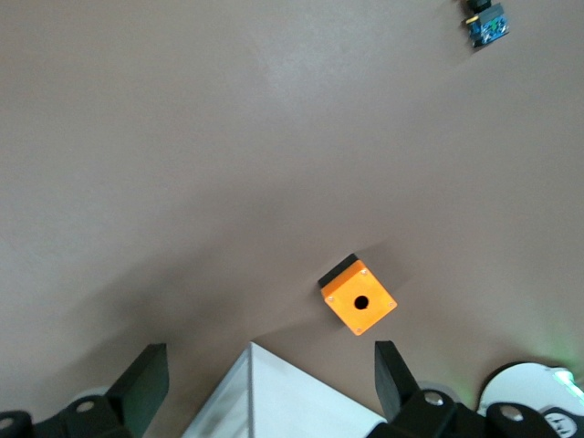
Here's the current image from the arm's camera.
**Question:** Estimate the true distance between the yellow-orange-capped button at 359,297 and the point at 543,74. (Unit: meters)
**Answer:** Approximately 0.408 metres

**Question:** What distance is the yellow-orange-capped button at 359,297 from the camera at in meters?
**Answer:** Approximately 0.491 metres

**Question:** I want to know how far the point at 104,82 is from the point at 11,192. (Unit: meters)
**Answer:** Approximately 0.194 metres

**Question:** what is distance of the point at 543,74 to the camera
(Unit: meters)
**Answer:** Approximately 0.494 metres

